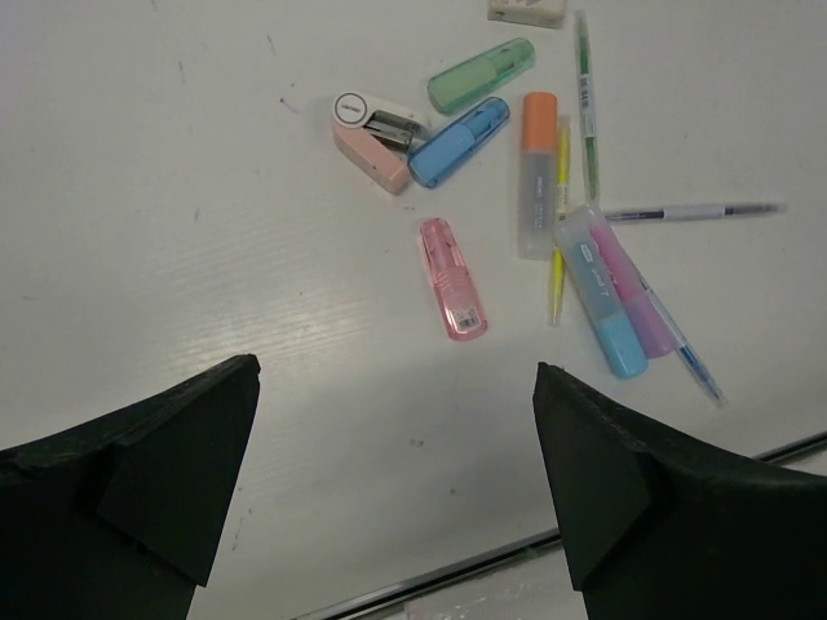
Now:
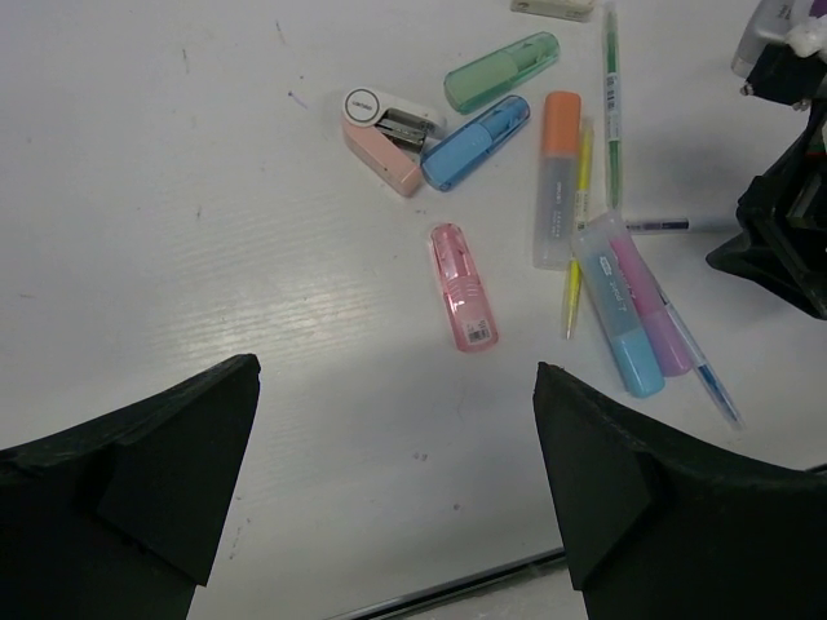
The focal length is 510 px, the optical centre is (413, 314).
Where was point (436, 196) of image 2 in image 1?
[423, 193]
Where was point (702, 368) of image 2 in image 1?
[683, 349]
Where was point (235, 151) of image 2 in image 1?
[230, 155]
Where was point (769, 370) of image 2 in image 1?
[747, 349]
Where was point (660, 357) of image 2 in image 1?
[643, 338]
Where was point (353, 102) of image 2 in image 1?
[342, 105]
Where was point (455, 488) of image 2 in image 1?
[451, 473]
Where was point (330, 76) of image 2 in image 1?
[319, 83]
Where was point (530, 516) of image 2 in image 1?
[525, 497]
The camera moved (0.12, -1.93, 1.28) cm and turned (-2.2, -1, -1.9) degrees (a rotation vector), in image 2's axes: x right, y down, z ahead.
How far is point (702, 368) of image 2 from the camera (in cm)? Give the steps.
Match in image 1: (683, 349)
Lens distortion: small
With the camera's turn undone = (683, 349) rotated by (2.2, 1, 1.9) degrees = (693, 339)
Shift in y = 339 - 368 = -29 px
Pixels from centre = 339 - 314 = 25 px
Depth = (focal length * move down - pixels from centre * move ahead) / shift = (510 * (-1.93) - 25 * 1.28) / (-29) = (-984.3 - 32) / (-29) = -1016.3 / (-29) = 35.0 cm
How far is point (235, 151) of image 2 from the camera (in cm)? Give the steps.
Match in image 1: (230, 155)
Lens distortion: small
With the camera's turn undone = (230, 155) rotated by (2.2, 1, 1.9) degrees = (243, 128)
Shift in y = 128 - 151 = -23 px
Pixels from centre = 128 - 314 = -186 px
Depth = (focal length * move down - pixels from centre * move ahead) / shift = (510 * (-1.93) - (-186) * 1.28) / (-23) = (-984.3 - (-238.08)) / (-23) = -746.22 / (-23) = 32.4 cm
